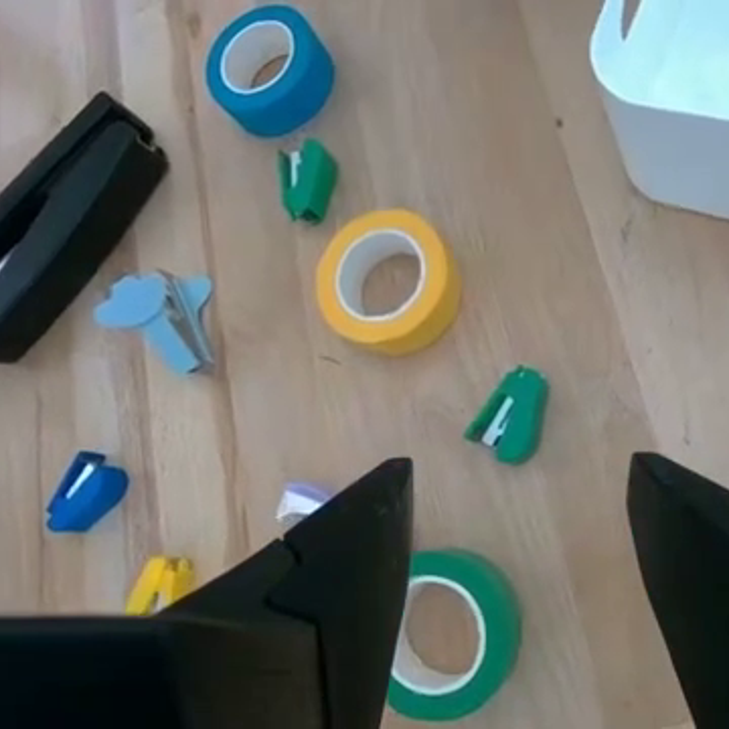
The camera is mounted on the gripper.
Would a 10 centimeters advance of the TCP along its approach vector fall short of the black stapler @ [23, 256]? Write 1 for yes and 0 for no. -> 1
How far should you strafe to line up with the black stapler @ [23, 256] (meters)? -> left 0.237 meters
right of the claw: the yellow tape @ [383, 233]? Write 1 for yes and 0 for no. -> 0
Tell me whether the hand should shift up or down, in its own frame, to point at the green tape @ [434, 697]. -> down
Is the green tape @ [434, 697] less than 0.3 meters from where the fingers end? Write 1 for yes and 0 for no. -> 1
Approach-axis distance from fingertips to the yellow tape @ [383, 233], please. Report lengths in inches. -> approx. 7.8 inches
